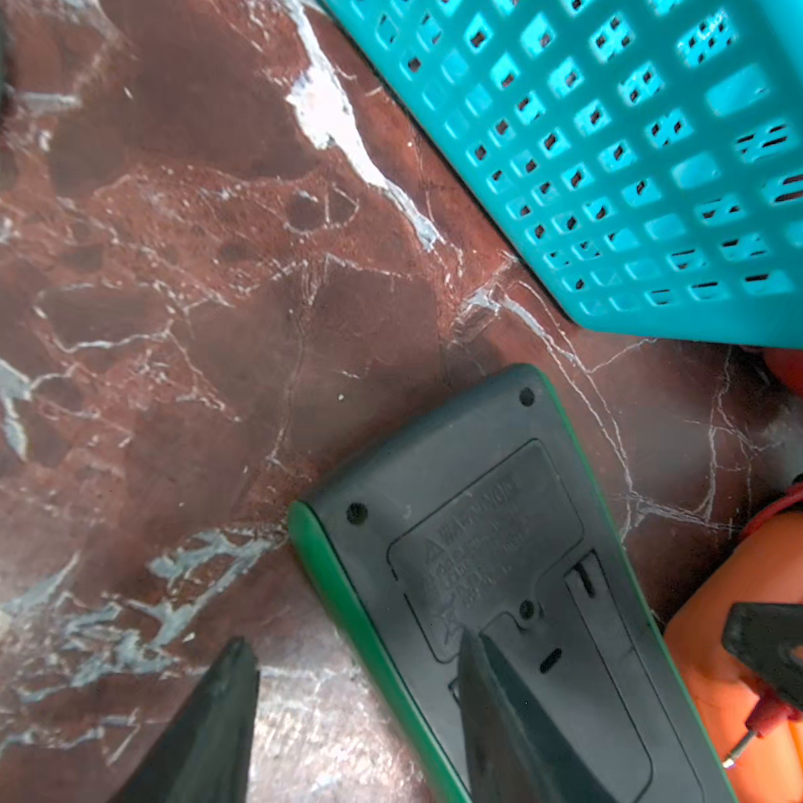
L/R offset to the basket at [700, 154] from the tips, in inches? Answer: 3.0 in to the right
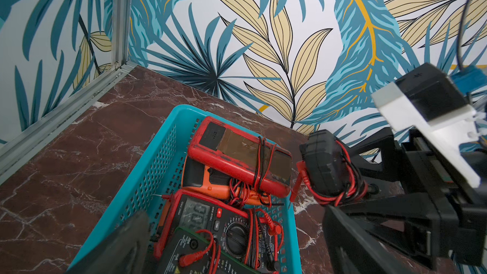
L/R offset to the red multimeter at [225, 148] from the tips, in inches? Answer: 0.8 in to the left
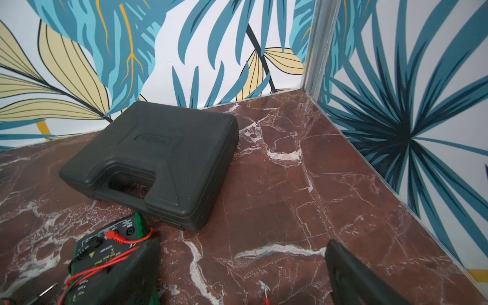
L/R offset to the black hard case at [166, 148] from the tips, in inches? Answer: 4.5 in to the left
